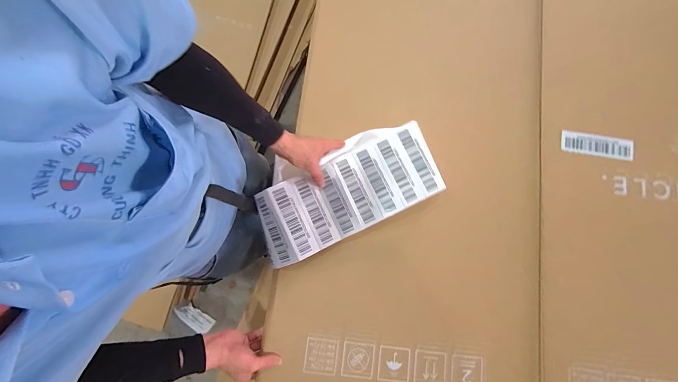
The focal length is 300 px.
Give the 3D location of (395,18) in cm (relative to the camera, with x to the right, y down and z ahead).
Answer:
(18.8, -57.4, 100.3)

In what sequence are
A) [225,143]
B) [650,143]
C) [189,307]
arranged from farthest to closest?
[189,307] → [650,143] → [225,143]

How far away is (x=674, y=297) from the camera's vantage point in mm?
615

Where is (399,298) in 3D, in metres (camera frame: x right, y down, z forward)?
(0.122, 0.216, 0.603)

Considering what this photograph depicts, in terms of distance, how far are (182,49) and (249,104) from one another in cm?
17.8

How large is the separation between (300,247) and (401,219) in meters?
0.22

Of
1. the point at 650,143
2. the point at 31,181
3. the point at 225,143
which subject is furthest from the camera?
the point at 650,143

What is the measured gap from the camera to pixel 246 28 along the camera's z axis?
50.33 inches

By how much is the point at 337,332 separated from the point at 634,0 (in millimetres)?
1040

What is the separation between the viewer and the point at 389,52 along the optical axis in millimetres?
1061

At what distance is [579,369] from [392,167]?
1.717ft

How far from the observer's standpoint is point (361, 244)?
2.074 ft

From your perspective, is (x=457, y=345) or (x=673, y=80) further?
(x=673, y=80)

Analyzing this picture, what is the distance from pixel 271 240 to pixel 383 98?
0.77 m

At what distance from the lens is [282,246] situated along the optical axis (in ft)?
1.96

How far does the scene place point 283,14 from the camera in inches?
51.82

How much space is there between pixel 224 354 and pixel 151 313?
828 mm

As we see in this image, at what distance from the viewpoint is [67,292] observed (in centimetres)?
19.5

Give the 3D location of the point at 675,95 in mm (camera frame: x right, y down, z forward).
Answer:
(751, -214, 672)

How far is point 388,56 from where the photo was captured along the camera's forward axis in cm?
107.1

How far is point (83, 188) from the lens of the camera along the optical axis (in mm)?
196

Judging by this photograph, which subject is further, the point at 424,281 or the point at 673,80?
the point at 673,80

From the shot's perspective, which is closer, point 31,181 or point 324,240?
point 31,181
